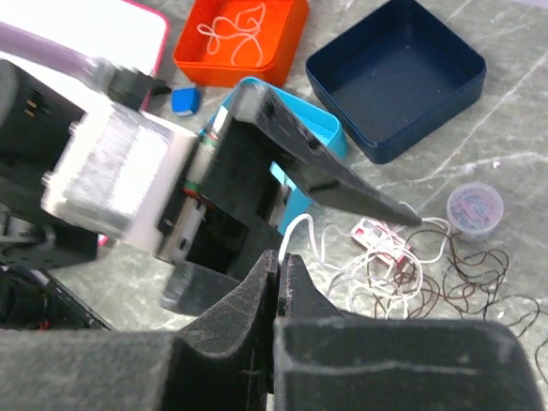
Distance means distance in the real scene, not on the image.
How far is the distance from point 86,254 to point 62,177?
0.514ft

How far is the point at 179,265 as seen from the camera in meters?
0.176

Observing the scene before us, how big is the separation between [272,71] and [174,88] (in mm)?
206

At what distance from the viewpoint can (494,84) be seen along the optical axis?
539mm

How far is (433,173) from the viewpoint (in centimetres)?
52.5

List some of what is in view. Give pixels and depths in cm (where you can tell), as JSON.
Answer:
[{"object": "small round clear pot", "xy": [475, 208]}, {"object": "teal bin", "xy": [312, 126]}, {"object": "navy bin", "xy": [397, 73], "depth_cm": 59.3}]

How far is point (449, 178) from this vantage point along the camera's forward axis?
516mm

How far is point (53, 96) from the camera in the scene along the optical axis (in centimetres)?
20.0

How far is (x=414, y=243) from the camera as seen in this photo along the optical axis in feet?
1.645

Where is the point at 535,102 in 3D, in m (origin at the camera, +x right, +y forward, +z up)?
(0.344, 0.512, 0.135)

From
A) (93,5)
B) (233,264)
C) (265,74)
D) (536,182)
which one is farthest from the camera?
(93,5)

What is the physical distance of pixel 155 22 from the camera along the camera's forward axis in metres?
0.719

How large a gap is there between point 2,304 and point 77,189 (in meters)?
0.528

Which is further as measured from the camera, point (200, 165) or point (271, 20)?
point (271, 20)

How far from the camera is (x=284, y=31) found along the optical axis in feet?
2.041

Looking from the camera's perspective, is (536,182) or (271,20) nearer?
(536,182)

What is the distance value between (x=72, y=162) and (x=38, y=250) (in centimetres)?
15.0

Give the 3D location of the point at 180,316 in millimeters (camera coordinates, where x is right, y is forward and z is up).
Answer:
(-129, 573, -155)
